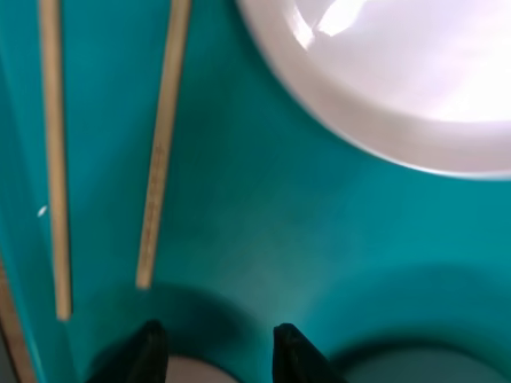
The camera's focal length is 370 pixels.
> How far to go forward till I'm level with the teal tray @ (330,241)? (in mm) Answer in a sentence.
In the gripper's forward direction, the gap from the tips to the teal tray @ (330,241) measures 79 millimeters.
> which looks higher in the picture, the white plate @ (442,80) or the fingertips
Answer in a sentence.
In the picture, the white plate @ (442,80) appears higher than the fingertips.
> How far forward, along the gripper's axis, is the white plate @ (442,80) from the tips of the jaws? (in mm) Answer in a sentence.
For the fingertips to be even with the white plate @ (442,80), the arm must advance 74 millimeters.
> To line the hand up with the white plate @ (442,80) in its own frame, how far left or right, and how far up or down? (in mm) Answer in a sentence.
In gripper coordinates, pointing the fingers straight at the white plate @ (442,80) calls for a shift of 83 millimeters to the right and 54 millimeters up.
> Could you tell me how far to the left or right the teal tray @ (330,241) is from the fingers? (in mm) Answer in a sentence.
The left/right displacement of the teal tray @ (330,241) relative to the tool tip is 52 millimeters to the right.
